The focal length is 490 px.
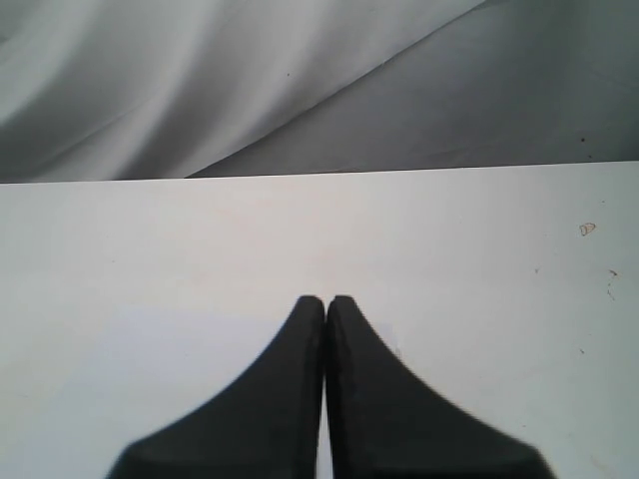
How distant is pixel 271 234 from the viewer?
2.051 ft

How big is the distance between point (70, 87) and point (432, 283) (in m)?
0.882

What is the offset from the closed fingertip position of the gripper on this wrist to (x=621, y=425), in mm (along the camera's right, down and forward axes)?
(206, 108, 221)

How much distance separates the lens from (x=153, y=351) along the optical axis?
491 millimetres

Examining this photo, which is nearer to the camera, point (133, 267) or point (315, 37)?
point (133, 267)

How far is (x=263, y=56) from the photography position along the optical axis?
920 mm

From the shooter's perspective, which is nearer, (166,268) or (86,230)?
(166,268)

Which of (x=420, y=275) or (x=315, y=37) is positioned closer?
(x=420, y=275)

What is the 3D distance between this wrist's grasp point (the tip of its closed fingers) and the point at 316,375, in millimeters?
38

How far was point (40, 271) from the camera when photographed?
0.659 meters

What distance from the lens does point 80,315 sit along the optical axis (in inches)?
22.18

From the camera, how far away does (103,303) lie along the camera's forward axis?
573 millimetres

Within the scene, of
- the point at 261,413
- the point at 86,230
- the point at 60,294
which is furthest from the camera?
the point at 86,230

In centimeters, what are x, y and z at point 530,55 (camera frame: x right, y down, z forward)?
(35.6, -27.7, 83.4)

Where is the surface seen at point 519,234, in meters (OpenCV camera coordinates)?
(0.215, 0.015, 0.529)

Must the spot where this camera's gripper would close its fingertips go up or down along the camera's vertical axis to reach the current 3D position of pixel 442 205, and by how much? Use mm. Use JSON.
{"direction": "up", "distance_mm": 52}

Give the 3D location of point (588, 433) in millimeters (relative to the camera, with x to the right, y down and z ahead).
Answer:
(185, 147, 341)

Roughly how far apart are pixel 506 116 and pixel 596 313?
1.837ft

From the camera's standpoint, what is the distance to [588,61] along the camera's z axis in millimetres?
820

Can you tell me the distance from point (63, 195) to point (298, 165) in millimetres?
450

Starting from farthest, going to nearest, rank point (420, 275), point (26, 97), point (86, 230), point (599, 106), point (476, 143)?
point (26, 97), point (476, 143), point (599, 106), point (86, 230), point (420, 275)

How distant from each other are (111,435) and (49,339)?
17.6 centimetres

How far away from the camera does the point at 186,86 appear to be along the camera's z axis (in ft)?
3.220

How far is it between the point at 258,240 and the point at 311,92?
43.1cm

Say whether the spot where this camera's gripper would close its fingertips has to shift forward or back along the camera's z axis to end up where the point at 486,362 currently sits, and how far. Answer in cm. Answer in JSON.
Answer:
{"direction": "forward", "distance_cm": 28.4}

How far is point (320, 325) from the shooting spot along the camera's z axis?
100mm

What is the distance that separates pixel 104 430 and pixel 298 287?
0.219 metres
